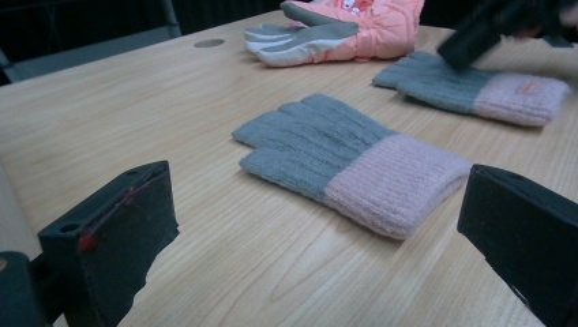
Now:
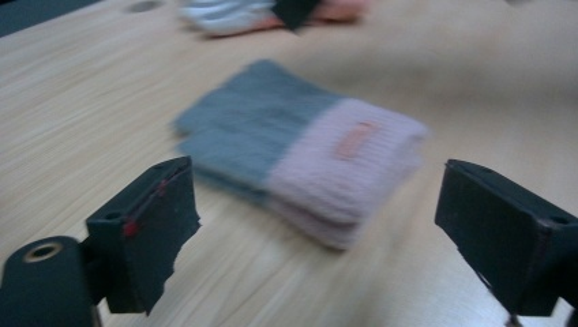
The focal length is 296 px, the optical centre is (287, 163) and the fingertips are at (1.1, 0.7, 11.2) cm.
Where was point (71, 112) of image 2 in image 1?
[145, 117]
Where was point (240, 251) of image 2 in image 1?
[296, 238]
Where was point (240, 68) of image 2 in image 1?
[294, 93]
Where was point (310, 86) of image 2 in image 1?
[360, 117]
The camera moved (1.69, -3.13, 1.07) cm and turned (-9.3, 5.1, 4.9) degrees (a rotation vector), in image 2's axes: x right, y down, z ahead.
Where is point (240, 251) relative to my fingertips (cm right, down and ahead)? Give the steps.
Same point in image 1: (296, 238)
Lens distortion: small
Without the rotation = (296, 238) rotated by (9.3, -5.1, -4.9) degrees = (274, 189)
Parallax in y = 189 − 251 = -62 px
Pixels from centre = 189 − 163 = 26 px
Depth = (focal length × move down − pixels from centre × move ahead) / parallax = (296 × (-3.13) − 26 × 1.07) / (-62) = (-926.48 − 27.82) / (-62) = -954.3 / (-62) = 15.4 cm
Right of the camera = (x − centre x) × depth / focal length = (240 − 287) × 15.4 / 296 = -2.4 cm
Down from the camera = (y − centre y) × depth / focal length = (251 − 163) × 15.4 / 296 = 4.6 cm
From the fingertips = (right, down, depth) − fingertips = (-2.4, 4.6, 15.4) − (1.1, 0.7, 11.2) = (-3.5, 3.9, 4.2) cm
Between the fingers? no
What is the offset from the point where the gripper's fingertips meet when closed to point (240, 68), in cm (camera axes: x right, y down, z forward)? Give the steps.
Same point in image 1: (294, 93)
Lens distortion: small
Without the rotation = (294, 93) rotated by (9.3, -5.1, -4.9) degrees = (259, 40)
Parallax in y = 40 − 68 = -28 px
Pixels from centre = 40 − 163 = -123 px
Depth = (focal length × move down − pixels from centre × move ahead) / parallax = (296 × (-3.13) − (-123) × 1.07) / (-28) = (-926.48 − (-131.61)) / (-28) = -794.87 / (-28) = 28.4 cm
Right of the camera = (x − centre x) × depth / focal length = (240 − 287) × 28.4 / 296 = -4.5 cm
Down from the camera = (y − centre y) × depth / focal length = (68 − 163) × 28.4 / 296 = -9.1 cm
From the fingertips = (right, down, depth) − fingertips = (-4.5, -9.1, 28.4) − (1.1, 0.7, 11.2) = (-5.6, -9.8, 17.2) cm
Between the fingers? no
